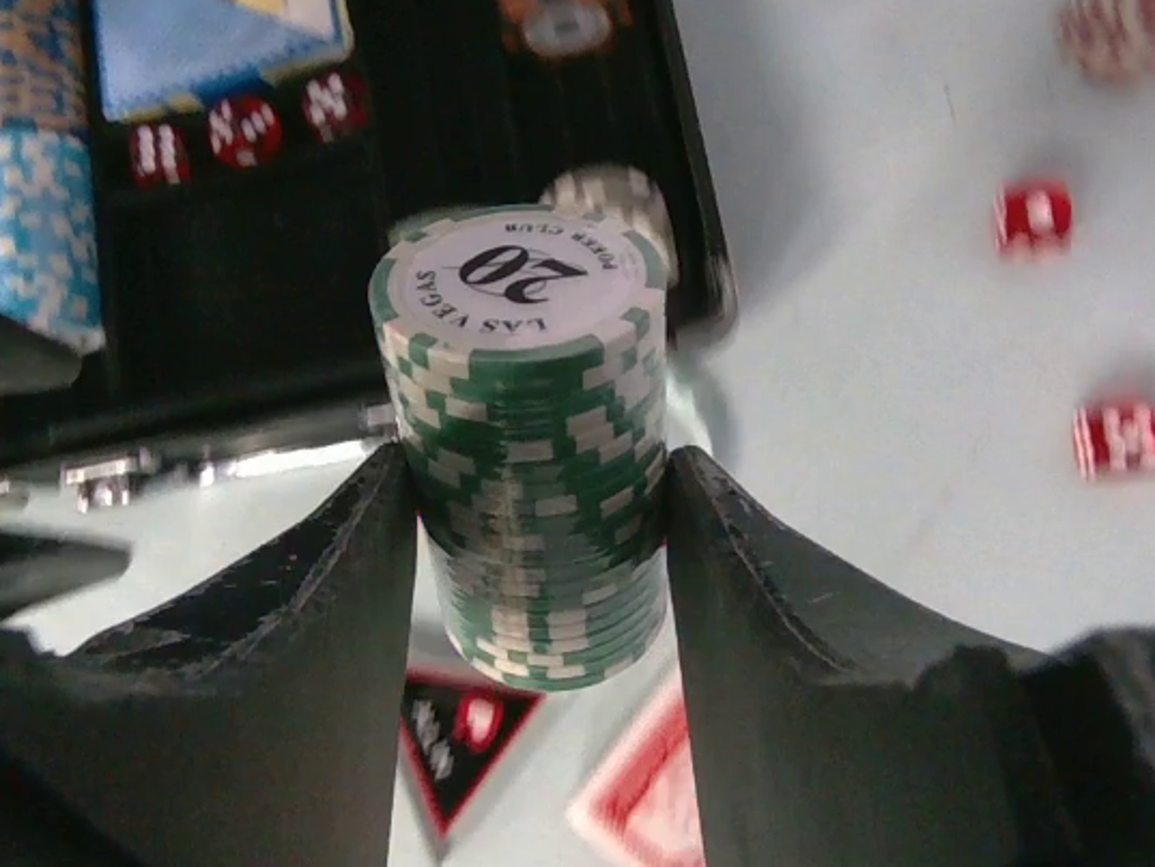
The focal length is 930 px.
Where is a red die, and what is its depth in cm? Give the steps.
Location: (1117, 427)
Edge pixels: (1115, 404), (1123, 474)
Apparent size = sqrt((1123 - 1115)^2 + (474 - 404)^2) = 70 px
Real size: about 1.9 cm
Depth = focal length * real size / apparent size = 930 * 1.9 / 70 = 25.2 cm
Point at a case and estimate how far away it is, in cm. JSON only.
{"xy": [300, 226], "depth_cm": 31.4}
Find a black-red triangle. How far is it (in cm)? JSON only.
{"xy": [465, 717], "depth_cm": 28.5}
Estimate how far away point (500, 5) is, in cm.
28.4
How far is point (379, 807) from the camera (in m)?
0.094
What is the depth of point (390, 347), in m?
0.119
